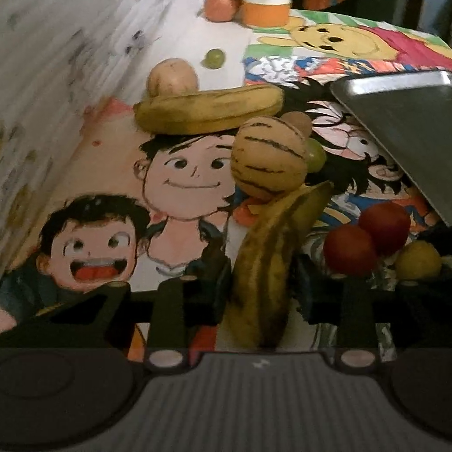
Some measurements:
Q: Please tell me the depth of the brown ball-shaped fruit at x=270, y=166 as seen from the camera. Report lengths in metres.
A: 0.182
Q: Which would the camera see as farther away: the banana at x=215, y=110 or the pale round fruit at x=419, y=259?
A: banana
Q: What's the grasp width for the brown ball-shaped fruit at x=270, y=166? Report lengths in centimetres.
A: 4.4
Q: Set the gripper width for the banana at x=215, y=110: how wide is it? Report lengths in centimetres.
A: 3.4
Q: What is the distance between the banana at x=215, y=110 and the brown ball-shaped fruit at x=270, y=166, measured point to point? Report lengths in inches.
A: 3.8
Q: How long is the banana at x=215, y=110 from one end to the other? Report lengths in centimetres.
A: 12.5
